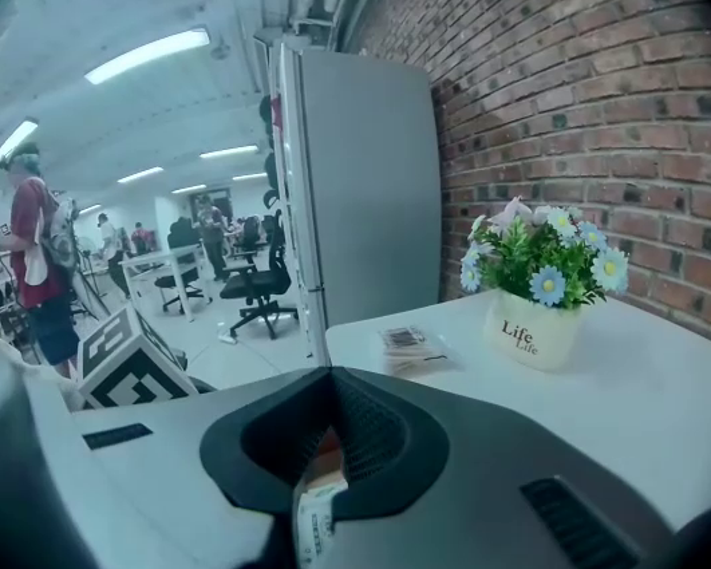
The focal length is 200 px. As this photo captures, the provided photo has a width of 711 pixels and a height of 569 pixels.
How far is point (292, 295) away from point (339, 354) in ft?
6.873

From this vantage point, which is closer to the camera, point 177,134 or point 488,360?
point 488,360

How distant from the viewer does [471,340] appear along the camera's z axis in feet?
0.844

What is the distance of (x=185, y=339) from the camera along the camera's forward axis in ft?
4.893

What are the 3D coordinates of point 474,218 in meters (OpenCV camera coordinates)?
(0.433, -0.228, 0.654)

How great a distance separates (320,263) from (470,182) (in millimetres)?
604

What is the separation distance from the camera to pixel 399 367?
8.35 inches

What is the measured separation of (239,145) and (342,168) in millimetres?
3816

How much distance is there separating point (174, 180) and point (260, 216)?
1884 millimetres

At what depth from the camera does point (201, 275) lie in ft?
6.975

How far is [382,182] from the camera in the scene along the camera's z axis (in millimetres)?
616

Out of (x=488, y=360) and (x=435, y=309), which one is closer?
(x=488, y=360)

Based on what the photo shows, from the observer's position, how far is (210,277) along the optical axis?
281.7cm

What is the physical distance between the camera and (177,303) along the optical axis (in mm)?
2172

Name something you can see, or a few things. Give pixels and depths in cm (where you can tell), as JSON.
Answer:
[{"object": "white labelled strip", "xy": [315, 524]}, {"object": "small packet", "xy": [414, 344], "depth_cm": 23.2}, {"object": "flower pot", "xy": [534, 312]}]

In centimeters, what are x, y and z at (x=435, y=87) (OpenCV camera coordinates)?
(35.3, -79.6, 58.6)

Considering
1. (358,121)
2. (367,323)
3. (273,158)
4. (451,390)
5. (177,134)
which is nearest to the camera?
(451,390)

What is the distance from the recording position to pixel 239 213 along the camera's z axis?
3117 mm
